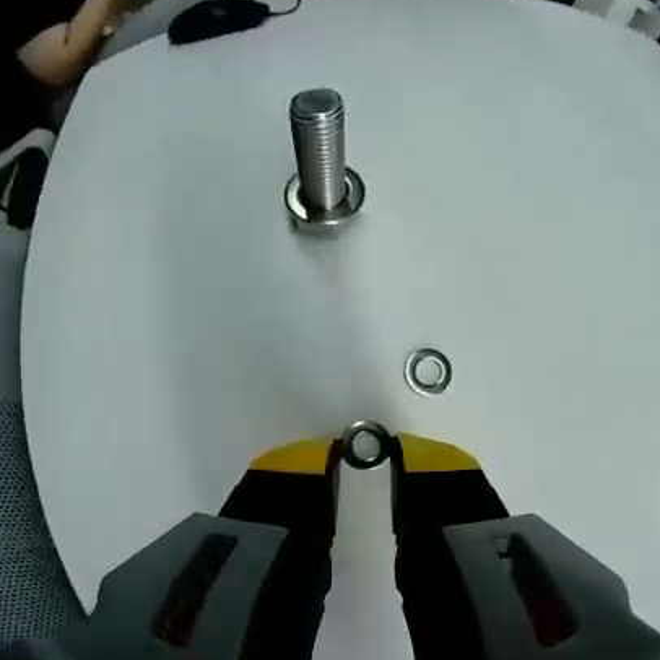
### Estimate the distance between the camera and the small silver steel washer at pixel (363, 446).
12.3 centimetres

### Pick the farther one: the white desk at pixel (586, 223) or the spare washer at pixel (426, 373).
The white desk

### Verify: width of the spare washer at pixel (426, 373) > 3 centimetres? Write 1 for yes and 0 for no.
0

